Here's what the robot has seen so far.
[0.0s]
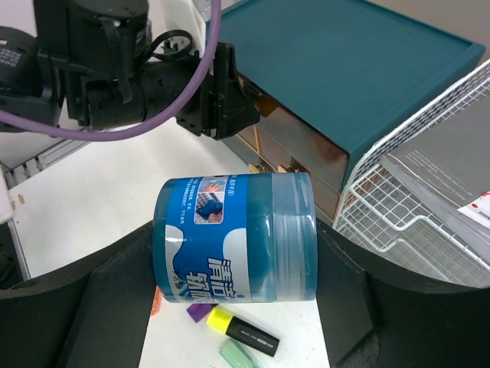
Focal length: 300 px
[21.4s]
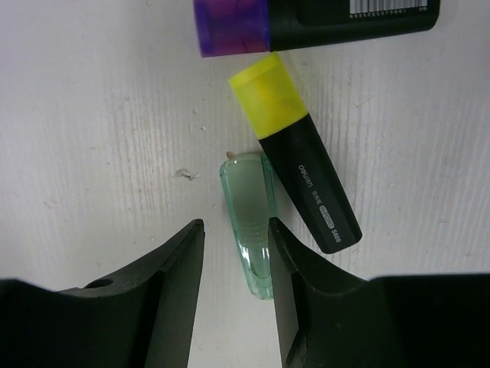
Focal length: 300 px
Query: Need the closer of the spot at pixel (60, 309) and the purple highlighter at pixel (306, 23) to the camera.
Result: the spot at pixel (60, 309)
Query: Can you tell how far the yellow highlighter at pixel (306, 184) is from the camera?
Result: approx. 5.9 inches
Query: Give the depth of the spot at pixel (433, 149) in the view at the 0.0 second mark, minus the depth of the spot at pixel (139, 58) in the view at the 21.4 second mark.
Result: 5.9 inches
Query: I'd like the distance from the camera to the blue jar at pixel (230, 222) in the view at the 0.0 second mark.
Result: approx. 4.7 inches
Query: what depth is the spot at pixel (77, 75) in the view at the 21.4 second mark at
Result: approx. 6.1 inches
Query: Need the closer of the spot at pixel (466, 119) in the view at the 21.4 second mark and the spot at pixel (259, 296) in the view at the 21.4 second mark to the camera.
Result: the spot at pixel (466, 119) in the view at the 21.4 second mark
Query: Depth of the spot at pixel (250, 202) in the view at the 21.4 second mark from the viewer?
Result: approx. 6.2 inches
